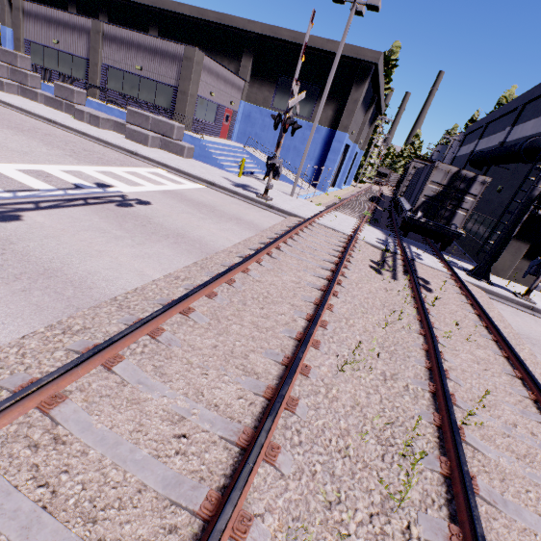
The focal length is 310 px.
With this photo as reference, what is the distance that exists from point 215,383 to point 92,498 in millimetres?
1676

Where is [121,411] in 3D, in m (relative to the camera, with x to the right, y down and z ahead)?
(-1.53, 1.45, 3.10)

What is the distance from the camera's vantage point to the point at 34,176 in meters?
9.21

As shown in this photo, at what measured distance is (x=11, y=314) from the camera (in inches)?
160

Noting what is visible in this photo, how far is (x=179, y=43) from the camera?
2070 cm

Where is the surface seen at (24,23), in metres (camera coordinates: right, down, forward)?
(-19.42, -19.45, 24.59)

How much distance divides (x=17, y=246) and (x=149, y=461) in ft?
16.5

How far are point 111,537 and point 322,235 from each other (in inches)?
459

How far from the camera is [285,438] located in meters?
3.42

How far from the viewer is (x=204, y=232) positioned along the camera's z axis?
9349 mm

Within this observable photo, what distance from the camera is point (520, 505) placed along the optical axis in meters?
3.63

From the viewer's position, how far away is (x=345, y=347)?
560cm

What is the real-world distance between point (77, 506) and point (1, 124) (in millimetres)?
18183

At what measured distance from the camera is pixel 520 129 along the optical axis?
21.3 metres

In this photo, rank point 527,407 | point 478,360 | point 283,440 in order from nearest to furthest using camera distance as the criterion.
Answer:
point 283,440 → point 527,407 → point 478,360

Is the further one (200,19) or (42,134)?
(200,19)

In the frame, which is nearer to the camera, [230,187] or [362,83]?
[230,187]

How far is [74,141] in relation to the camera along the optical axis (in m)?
15.8

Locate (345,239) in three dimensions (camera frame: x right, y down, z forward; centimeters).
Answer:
(321, -133, 1340)

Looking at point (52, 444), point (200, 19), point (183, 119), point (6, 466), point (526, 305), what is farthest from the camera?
point (200, 19)

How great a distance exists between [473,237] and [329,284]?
17.8 metres

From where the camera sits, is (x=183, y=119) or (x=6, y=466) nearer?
(x=6, y=466)

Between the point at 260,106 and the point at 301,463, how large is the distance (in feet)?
99.3
